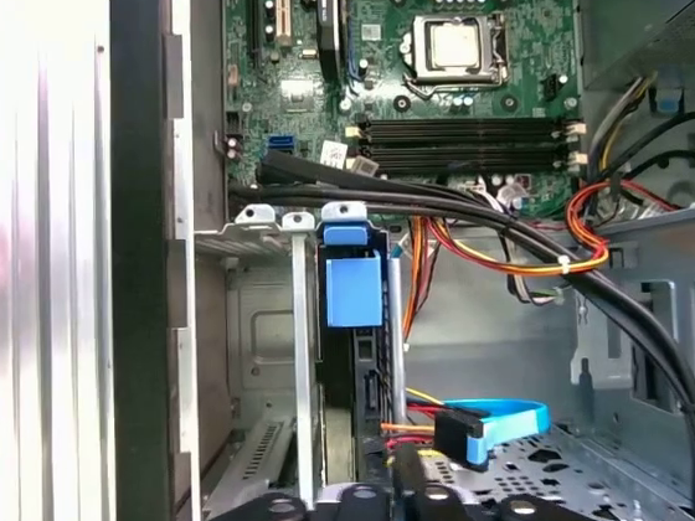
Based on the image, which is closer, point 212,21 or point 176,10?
point 176,10

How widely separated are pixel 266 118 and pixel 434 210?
5.52 inches

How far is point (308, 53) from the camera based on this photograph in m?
0.333

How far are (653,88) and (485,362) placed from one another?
231mm

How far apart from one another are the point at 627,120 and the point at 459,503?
32.9 cm

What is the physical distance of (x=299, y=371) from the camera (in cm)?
19.1

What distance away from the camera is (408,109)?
336 millimetres

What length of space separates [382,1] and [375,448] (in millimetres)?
295

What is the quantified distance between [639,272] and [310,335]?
200mm

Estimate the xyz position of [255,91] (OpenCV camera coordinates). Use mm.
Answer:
(-62, -115, 335)

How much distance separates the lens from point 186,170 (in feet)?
0.596

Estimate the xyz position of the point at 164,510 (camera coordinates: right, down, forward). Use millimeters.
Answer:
(-63, 86, 169)

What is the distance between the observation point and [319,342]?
0.195m

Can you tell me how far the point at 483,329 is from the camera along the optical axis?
344 millimetres

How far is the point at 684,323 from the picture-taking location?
0.775 feet

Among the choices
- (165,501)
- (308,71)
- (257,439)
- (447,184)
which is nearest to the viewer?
(165,501)

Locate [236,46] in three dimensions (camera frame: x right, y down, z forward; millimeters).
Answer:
(-75, -146, 336)

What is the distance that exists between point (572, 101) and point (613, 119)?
0.030m

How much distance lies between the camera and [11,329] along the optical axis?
34.4 centimetres

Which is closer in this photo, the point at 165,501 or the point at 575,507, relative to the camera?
the point at 165,501

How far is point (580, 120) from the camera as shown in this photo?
0.323 m

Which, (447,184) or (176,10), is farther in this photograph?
(447,184)

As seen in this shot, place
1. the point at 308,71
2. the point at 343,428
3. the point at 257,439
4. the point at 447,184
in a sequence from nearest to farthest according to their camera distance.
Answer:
the point at 343,428, the point at 257,439, the point at 447,184, the point at 308,71
